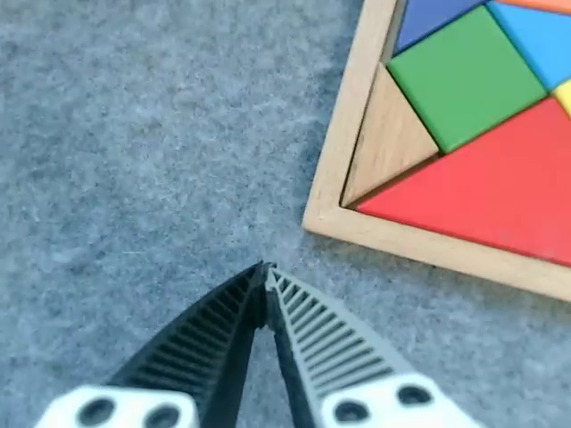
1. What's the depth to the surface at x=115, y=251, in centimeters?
14.4 centimeters.
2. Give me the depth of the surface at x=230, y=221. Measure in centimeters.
14.0 centimeters.
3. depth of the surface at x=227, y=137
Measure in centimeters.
14.3 centimeters.
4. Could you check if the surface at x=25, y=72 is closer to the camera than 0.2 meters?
Yes.
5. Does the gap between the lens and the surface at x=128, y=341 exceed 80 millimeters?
Yes.
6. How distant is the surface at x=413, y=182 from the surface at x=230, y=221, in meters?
0.062 meters.
